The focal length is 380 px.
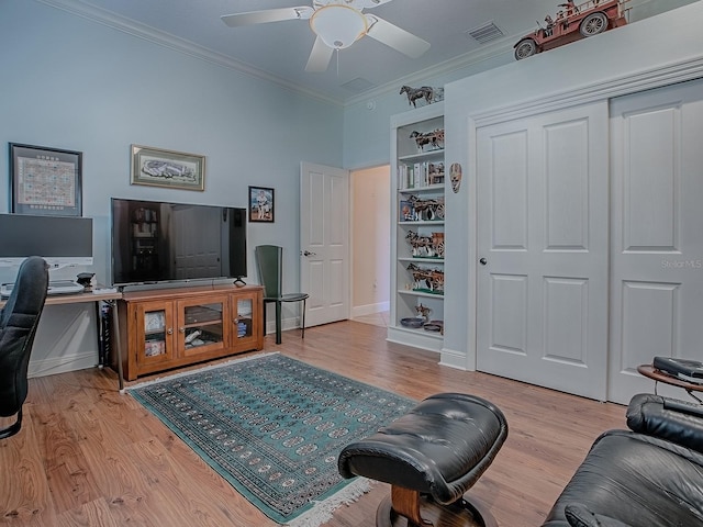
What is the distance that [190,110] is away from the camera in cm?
386

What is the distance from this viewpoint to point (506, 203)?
307 cm

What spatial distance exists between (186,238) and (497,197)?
109 inches

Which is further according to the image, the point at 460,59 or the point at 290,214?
the point at 290,214

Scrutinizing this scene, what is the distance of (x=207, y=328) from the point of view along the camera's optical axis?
3480 mm

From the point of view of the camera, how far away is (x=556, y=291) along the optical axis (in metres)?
2.82

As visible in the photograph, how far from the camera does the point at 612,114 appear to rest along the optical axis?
259 centimetres

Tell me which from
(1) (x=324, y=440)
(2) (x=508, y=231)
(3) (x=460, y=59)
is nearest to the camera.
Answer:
(1) (x=324, y=440)

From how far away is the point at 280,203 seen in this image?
4672 millimetres

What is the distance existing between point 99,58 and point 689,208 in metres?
4.52

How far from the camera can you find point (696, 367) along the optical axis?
1.69m

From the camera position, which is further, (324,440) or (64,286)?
(64,286)

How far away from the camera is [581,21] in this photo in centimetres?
266

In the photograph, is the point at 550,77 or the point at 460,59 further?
the point at 460,59

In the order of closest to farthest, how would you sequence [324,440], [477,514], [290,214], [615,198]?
[477,514] < [324,440] < [615,198] < [290,214]

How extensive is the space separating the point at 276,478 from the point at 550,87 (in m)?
3.08

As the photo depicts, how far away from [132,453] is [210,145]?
303 cm

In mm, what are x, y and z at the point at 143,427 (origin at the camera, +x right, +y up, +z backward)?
(-1214, -958, -2244)

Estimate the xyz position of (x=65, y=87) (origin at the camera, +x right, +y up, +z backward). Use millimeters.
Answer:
(-2321, 1430, -3121)

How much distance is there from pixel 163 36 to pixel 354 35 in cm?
236

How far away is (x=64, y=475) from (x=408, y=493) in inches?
62.8

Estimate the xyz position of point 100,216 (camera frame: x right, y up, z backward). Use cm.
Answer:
(-217, 40, -333)

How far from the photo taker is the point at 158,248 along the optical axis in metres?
3.41
